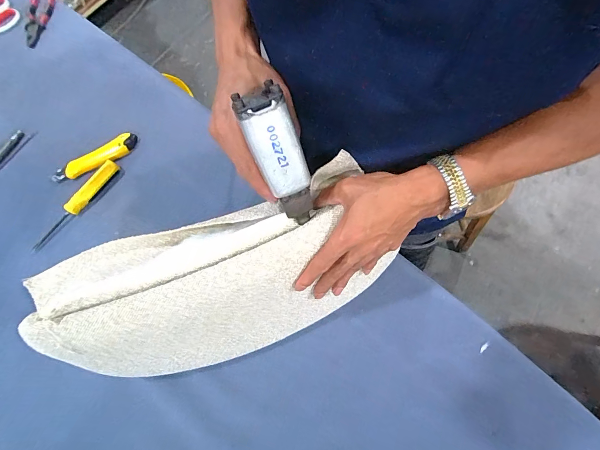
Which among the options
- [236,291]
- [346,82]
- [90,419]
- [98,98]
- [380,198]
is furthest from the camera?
[98,98]

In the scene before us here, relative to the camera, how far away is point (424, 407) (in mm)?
424

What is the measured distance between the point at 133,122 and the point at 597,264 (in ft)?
5.25

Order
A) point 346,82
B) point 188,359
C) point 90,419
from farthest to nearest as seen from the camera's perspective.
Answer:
point 90,419, point 188,359, point 346,82

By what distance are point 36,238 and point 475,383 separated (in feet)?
2.46

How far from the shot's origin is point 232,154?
307 millimetres

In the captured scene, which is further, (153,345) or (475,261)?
(475,261)

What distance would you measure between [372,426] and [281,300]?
221mm

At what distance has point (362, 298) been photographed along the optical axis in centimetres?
48.5

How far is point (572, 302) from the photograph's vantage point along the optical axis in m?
1.13

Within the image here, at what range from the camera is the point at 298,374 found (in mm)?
465

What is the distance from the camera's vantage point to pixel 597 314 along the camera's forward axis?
1.11 m

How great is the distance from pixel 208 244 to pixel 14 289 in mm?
422

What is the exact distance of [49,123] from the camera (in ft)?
2.17

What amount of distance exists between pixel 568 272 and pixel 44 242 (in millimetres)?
1590

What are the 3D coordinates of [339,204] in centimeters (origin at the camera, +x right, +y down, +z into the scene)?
(4.3, -2.1, 33.8)

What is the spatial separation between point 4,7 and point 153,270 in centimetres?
83.0

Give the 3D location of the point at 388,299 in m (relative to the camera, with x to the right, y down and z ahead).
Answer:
(0.135, 0.114, 0.480)

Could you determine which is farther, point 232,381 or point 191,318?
point 232,381

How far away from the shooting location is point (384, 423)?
1.379 feet

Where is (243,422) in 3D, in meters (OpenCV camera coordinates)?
(-0.081, 0.282, 0.448)

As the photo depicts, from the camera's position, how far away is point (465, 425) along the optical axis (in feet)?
1.36

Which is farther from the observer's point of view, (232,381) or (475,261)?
(475,261)
